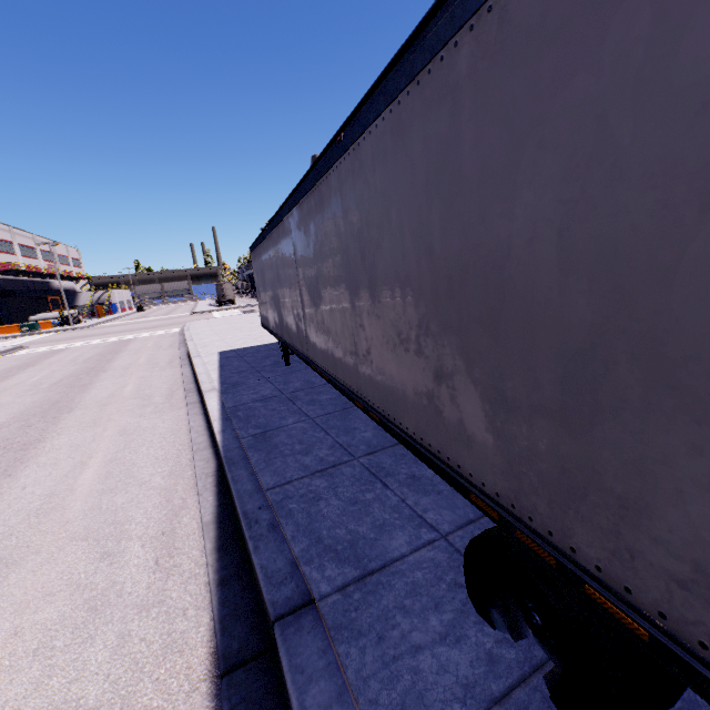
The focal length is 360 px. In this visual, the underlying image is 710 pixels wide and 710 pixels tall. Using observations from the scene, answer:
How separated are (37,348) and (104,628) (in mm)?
30332

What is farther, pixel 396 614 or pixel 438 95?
pixel 396 614

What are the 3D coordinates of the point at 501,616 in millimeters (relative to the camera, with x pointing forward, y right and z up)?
(2367, 980, -1742)

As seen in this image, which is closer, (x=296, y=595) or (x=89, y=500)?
(x=296, y=595)

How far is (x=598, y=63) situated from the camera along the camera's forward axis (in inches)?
46.7

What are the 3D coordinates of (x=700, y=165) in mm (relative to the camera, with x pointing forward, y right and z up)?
(993, 966, 529)

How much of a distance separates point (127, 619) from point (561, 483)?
144 inches

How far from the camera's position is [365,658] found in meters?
2.29

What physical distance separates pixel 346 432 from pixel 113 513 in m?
3.28

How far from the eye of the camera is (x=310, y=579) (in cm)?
294

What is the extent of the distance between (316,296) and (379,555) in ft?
11.1

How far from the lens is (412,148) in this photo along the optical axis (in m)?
2.27

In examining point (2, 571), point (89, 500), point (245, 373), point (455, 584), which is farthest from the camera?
point (245, 373)

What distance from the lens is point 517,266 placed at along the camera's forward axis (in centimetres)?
165

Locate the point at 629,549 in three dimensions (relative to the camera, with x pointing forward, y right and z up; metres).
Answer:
(1.39, 1.07, -0.76)

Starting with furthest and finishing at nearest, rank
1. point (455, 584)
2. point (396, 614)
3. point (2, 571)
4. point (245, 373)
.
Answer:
point (245, 373)
point (2, 571)
point (455, 584)
point (396, 614)

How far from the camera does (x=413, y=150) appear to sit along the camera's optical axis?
2.27 metres

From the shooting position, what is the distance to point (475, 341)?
203cm

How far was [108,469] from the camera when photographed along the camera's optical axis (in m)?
5.83

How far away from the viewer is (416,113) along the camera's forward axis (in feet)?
7.10

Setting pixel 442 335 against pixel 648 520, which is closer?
pixel 648 520

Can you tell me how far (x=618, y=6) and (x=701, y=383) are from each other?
47.1 inches

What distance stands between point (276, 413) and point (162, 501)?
2460 millimetres
